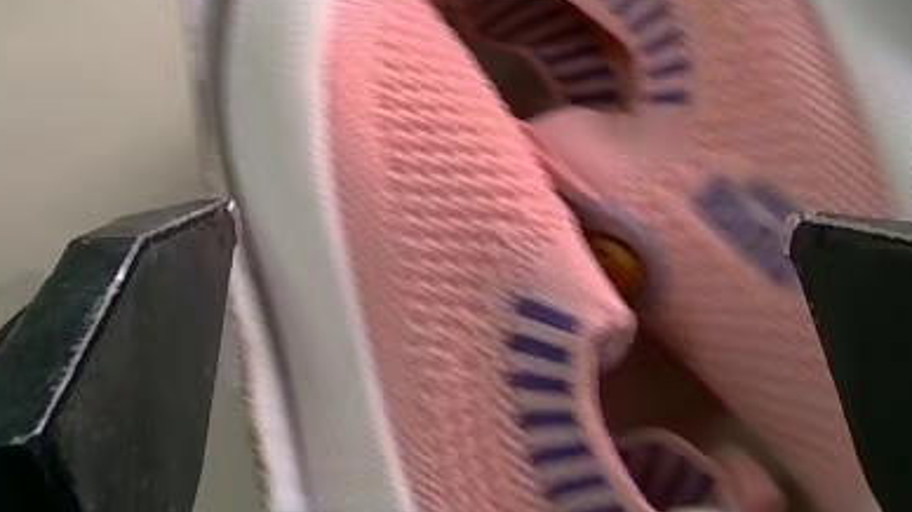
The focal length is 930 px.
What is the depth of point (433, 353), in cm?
15.1
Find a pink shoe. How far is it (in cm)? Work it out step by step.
Position in the image: (450, 320)
Edge pixels: (262, 284), (572, 215)
Span in pixels = sqrt((572 - 262)^2 + (284 - 215)^2) = 318 px
Actual span ≈ 5.4 cm
Distance = focal length * actual span / span in pixels = 930 * 5.4 / 318 = 15.8 cm
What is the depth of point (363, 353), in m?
0.153
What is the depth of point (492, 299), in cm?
15.1
